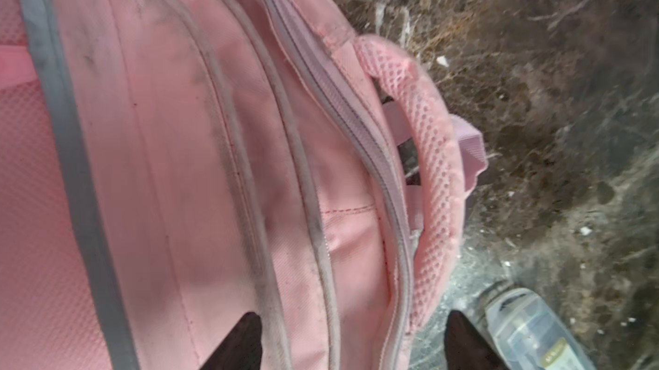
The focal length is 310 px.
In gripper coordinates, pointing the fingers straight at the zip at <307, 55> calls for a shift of 1.6 centimetres to the left and 6.2 centimetres up.
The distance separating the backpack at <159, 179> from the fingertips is 8.1 centimetres.
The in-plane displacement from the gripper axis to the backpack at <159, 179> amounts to 6.7 centimetres to the left and 2.9 centimetres up.
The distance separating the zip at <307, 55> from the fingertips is 9.5 centimetres.
